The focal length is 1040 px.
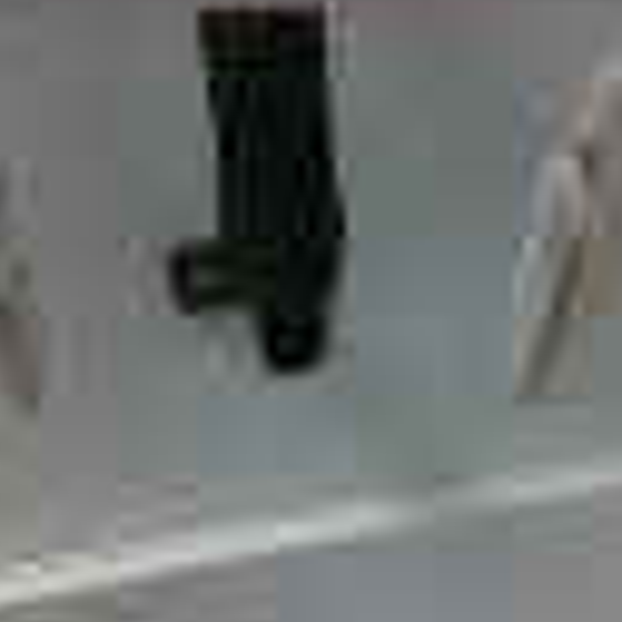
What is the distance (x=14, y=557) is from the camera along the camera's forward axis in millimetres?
357

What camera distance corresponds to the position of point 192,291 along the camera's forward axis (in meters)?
0.325

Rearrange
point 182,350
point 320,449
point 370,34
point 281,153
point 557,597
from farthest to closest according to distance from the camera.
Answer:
point 557,597 → point 320,449 → point 182,350 → point 370,34 → point 281,153

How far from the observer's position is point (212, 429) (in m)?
0.352

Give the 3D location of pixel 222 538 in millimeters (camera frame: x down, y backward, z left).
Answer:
(80, -363, 31)

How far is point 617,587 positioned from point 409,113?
0.203 metres

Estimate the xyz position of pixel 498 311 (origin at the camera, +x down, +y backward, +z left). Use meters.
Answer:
(0.000, -0.357, -0.064)

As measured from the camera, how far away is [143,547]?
36.1 centimetres

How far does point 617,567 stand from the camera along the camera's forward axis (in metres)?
0.395

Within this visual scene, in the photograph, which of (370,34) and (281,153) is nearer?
(281,153)

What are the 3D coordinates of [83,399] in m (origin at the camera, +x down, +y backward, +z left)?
(0.029, -0.338, 0.074)

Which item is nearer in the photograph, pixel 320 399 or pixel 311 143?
pixel 311 143

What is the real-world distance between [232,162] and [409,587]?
19.6 centimetres

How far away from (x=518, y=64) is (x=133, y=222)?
0.419 feet

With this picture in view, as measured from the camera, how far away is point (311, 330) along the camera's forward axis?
0.893ft

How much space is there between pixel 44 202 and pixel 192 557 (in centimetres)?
13.3

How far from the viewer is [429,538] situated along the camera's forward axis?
14.59 inches

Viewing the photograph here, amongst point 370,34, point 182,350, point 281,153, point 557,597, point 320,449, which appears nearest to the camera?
point 281,153

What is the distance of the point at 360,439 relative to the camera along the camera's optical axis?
1.201ft

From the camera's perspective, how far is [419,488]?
377 millimetres

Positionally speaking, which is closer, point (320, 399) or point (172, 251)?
point (172, 251)

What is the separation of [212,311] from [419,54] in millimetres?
102

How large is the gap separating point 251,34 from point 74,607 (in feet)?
0.692
